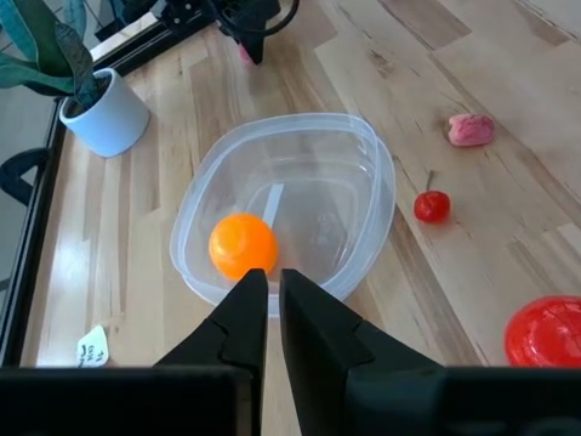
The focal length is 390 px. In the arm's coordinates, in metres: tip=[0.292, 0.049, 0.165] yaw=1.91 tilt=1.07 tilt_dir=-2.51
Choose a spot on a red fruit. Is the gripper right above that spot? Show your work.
Red fruit: pixel (432, 200)
Going straight down, the gripper lands at: (396, 409)
Offset right in the picture ≈ 0.056 m
Offset up in the picture ≈ 0.125 m
Picture right, in the arm's axes = (cos(yaw), sin(yaw)) = (cos(1.91), sin(1.91)) = (-0.333, 0.943)
Picture up, in the arm's axes = (-sin(yaw), cos(yaw)) = (-0.943, -0.333)
Move = offset right × picture right + offset up × picture up = 0.056 × (-0.333, 0.943) + 0.125 × (-0.943, -0.333) = (-0.137, 0.011) m
Target = tip + move = (0.292, 0.049) + (-0.137, 0.011) = (0.155, 0.060) m
Distance to move = √((-0.137)² + 0.011²) = 0.137 m
Lined up (within 0.02 m)? 0.137 ≥ 0.02, so no
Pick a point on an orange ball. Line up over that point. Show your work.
Orange ball: pixel (241, 245)
Going straight down, the gripper lands at: (396, 409)
Offset right in the picture ≈ -0.079 m
Offset up in the picture ≈ 0.113 m
Picture right, in the arm's axes = (cos(yaw), sin(yaw)) = (cos(1.91), sin(1.91)) = (-0.333, 0.943)
Picture up, in the arm's axes = (-sin(yaw), cos(yaw)) = (-0.943, -0.333)
Move = offset right × picture right + offset up × picture up = -0.079 × (-0.333, 0.943) + 0.113 × (-0.943, -0.333) = (-0.080, -0.112) m
Target = tip + move = (0.292, 0.049) + (-0.080, -0.112) = (0.212, -0.063) m
Distance to move = √((-0.080)² + (-0.112)²) = 0.138 m
Lined up to begin with (within 0.02 m)? 0.138 ≥ 0.02, so no
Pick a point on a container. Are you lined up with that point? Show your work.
Container: pixel (297, 169)
Going straight down, the gripper lands at: (396, 409)
Offset right in the picture ≈ -0.040 m
Offset up in the picture ≈ 0.207 m
Picture right, in the arm's axes = (cos(yaw), sin(yaw)) = (cos(1.91), sin(1.91)) = (-0.333, 0.943)
Picture up, in the arm's axes = (-sin(yaw), cos(yaw)) = (-0.943, -0.333)
Move = offset right × picture right + offset up × picture up = -0.040 × (-0.333, 0.943) + 0.207 × (-0.943, -0.333) = (-0.182, -0.107) m
Target = tip + move = (0.292, 0.049) + (-0.182, -0.107) = (0.110, -0.058) m
Distance to move = √((-0.182)² + (-0.107)²) = 0.211 m
Lined up (within 0.02 m)? 0.211 ≥ 0.02, so no
